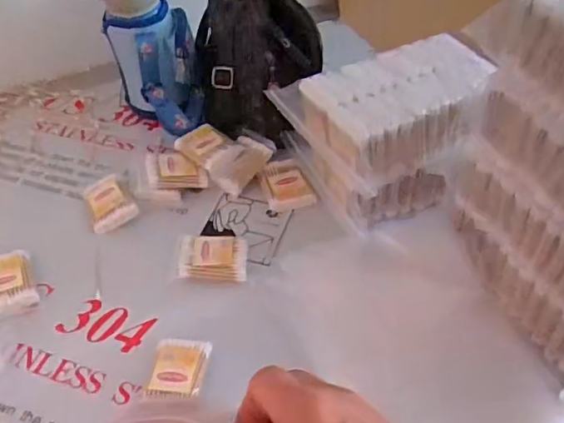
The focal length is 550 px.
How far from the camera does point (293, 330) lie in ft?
1.897

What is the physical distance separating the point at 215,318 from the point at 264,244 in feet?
0.342

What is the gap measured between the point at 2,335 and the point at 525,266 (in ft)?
1.691

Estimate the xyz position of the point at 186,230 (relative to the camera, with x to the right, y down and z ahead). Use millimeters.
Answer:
(-114, 22, 655)

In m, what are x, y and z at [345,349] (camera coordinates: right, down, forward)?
(0.065, 0.142, 0.562)

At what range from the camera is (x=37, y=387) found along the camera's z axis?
1.725ft

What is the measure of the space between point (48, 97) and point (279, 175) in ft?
1.355

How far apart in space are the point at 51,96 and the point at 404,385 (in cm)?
67.0

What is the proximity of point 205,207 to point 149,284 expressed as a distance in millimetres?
121

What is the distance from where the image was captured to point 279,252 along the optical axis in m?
0.622

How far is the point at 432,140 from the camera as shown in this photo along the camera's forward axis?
580 mm

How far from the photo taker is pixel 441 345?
529 mm

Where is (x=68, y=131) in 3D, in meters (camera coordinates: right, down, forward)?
(-0.307, -0.114, 0.787)

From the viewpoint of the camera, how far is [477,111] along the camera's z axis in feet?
1.604

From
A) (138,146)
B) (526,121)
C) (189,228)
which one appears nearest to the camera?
(526,121)

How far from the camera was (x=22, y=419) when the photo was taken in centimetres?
50.2

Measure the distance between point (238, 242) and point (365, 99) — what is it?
210mm

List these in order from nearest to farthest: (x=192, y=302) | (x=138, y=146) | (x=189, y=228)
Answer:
(x=192, y=302) → (x=189, y=228) → (x=138, y=146)

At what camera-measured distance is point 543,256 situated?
0.477 m

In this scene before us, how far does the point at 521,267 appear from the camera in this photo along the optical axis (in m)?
0.508

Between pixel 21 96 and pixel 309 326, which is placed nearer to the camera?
pixel 309 326

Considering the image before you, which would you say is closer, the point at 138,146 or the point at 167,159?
the point at 167,159

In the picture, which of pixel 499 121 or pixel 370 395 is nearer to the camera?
pixel 499 121
